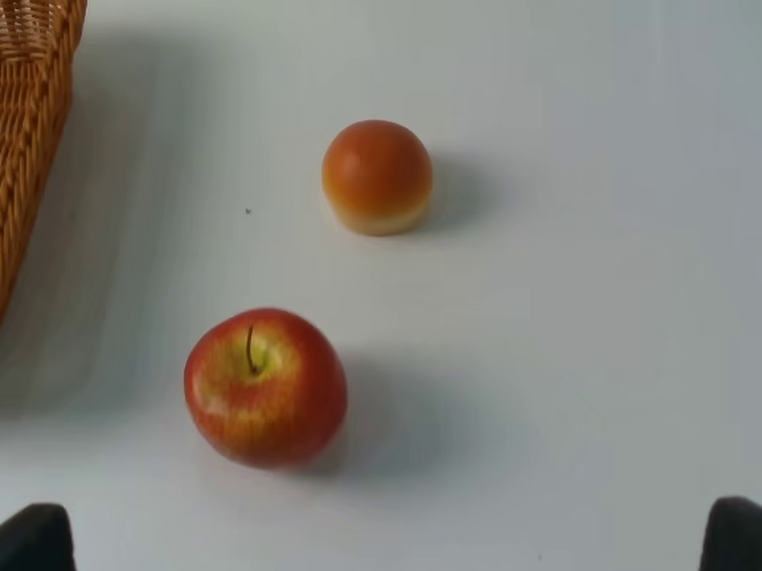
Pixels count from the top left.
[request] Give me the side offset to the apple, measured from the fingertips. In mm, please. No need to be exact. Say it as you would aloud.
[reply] Left: forty-eight millimetres.
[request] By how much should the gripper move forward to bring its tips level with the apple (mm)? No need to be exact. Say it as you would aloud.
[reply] Two hundred forty-two millimetres.
